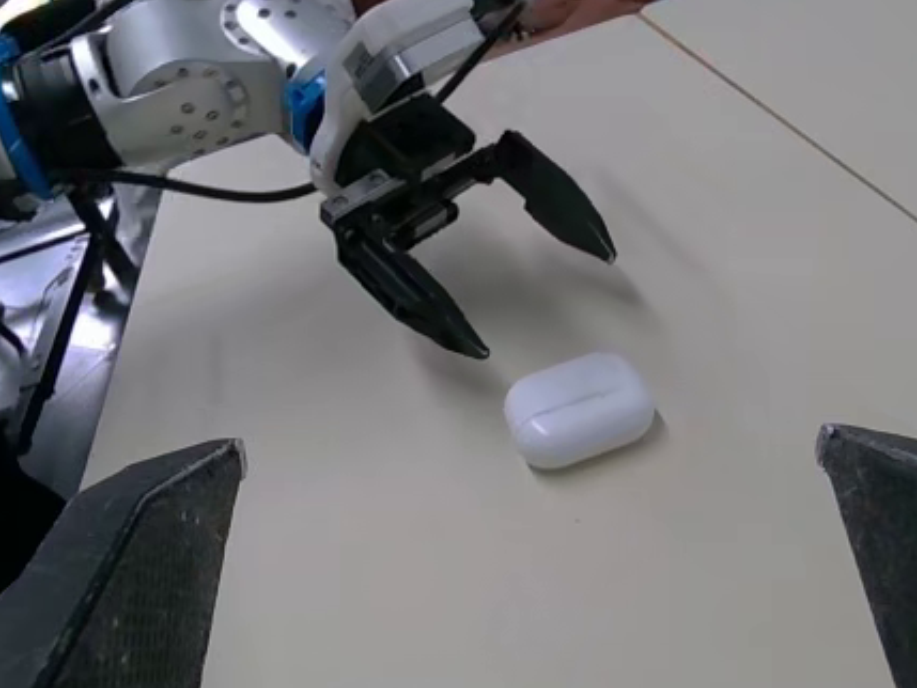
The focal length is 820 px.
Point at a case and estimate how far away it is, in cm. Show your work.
Position in the image: (580, 411)
Endpoints: (511, 435), (645, 385)
Size in the image = sqrt((645 - 511)^2 + (435 - 385)^2) = 143 px
Physical size ≈ 5.4 cm
Depth = focal length * physical size / size in the image = 820 * 5.4 / 143 = 31.0 cm
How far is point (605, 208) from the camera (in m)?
0.44
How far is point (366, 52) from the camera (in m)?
0.28
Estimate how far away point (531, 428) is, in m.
0.30
